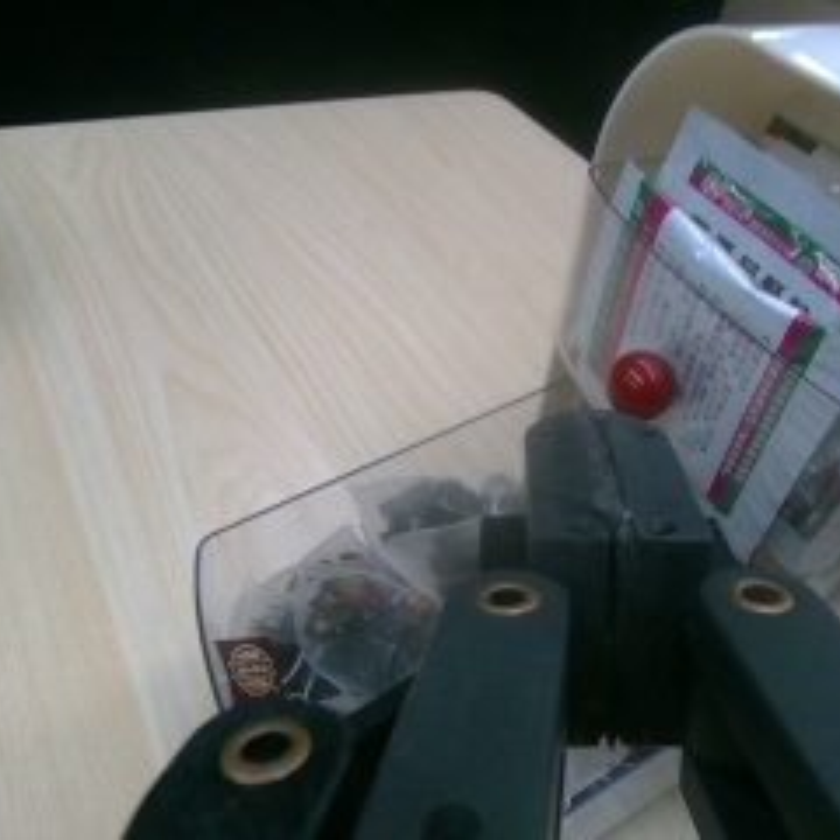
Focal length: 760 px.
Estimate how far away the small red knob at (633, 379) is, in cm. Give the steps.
Actual size ≈ 1.6 cm
Endpoints: (611, 368), (670, 398)
Size in pixels = √((670 - 611)² + (398 - 368)²) = 66 px
Depth = focal length · actual size / size in pixels = 760 · 1.6 / 66 = 18.4 cm
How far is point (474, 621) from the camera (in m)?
0.069
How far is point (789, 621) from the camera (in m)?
0.069
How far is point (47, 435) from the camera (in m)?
0.322
